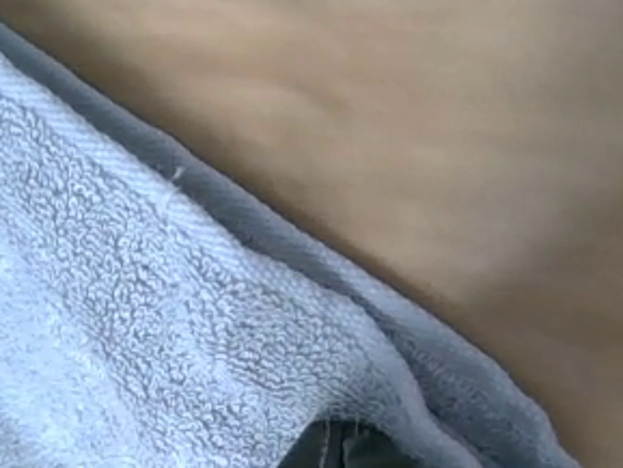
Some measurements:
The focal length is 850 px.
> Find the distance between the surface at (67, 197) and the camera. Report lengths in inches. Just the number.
6.2
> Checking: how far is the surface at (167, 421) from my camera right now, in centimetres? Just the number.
16.6
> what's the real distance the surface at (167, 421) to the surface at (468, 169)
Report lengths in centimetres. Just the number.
8.3
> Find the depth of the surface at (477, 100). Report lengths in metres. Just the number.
0.113
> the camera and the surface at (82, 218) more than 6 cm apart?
yep
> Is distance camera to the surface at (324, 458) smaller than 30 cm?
yep
